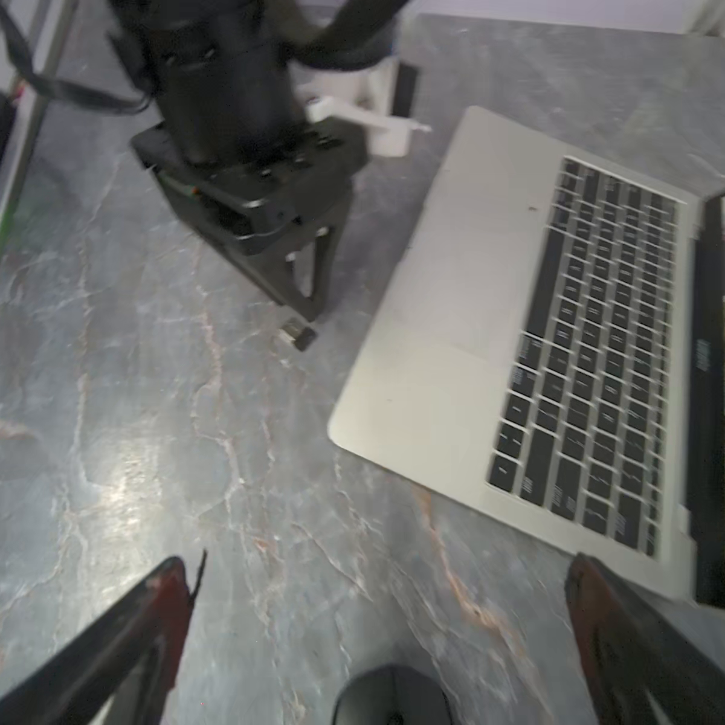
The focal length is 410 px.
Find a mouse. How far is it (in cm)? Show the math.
Location: (389, 696)
Edges: (339, 693), (446, 693)
Apparent span = 446 - 339 = 107 px
Actual span ≈ 4.8 cm
Depth = focal length * actual span / apparent span = 410 * 4.8 / 107 = 18.4 cm
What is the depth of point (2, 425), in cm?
21.7
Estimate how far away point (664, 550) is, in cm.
22.8
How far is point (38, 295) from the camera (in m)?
0.25
